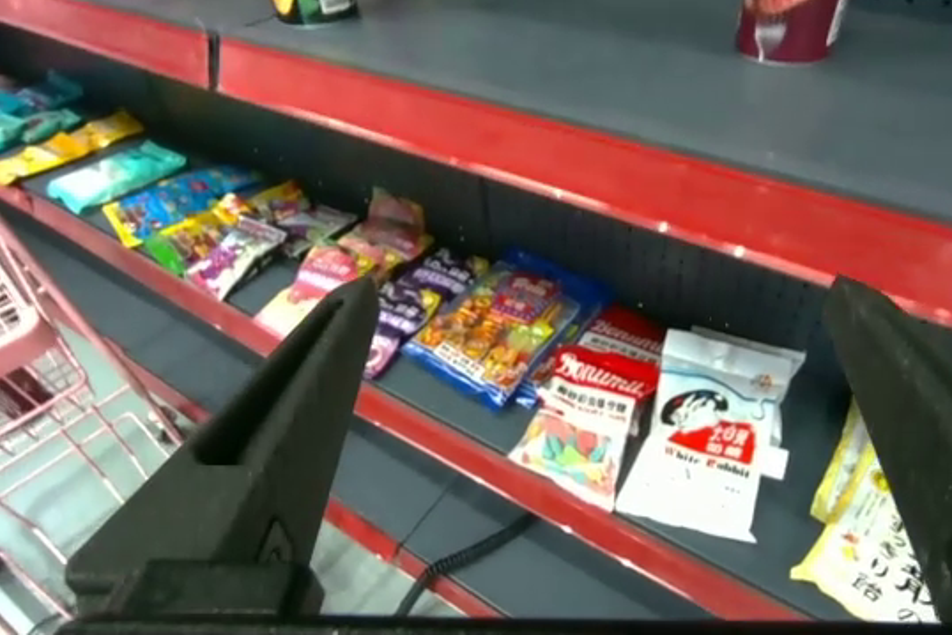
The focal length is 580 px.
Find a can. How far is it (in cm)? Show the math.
Position in the image: (790, 25)
Edges: (738, 31), (837, 31)
Apparent size = 837 - 738 = 99 px
Real size ≈ 6.2 cm
Depth = focal length × real size / apparent size = 580 × 6.2 / 99 = 36.3 cm
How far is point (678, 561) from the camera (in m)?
0.577
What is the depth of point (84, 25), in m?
0.549
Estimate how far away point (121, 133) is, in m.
1.197
